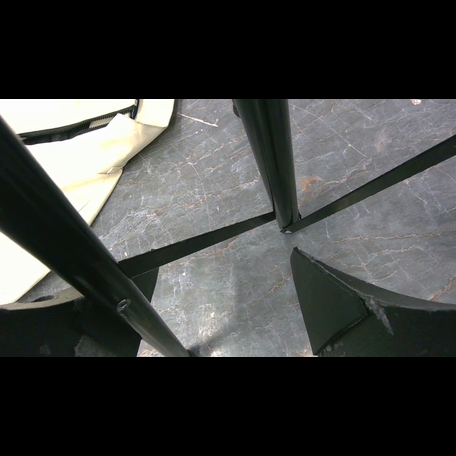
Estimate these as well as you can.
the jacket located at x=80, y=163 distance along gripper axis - 161 mm
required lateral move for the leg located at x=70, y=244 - left
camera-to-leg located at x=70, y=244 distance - 61 mm
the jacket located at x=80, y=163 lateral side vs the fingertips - left
